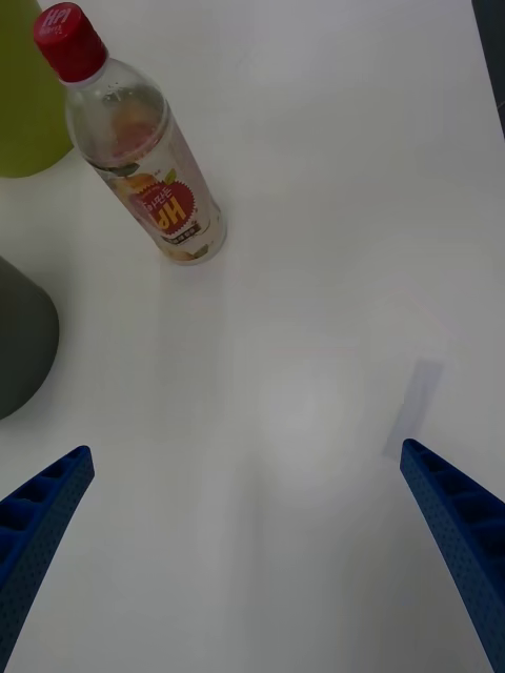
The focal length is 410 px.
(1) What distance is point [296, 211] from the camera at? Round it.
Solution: I'd estimate 39 centimetres.
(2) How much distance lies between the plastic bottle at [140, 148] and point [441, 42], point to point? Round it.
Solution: It comes to 35 centimetres.
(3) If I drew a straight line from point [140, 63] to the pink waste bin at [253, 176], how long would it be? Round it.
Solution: I can't tell, because I don't see any pink waste bin.
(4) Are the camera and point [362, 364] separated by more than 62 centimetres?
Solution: No.
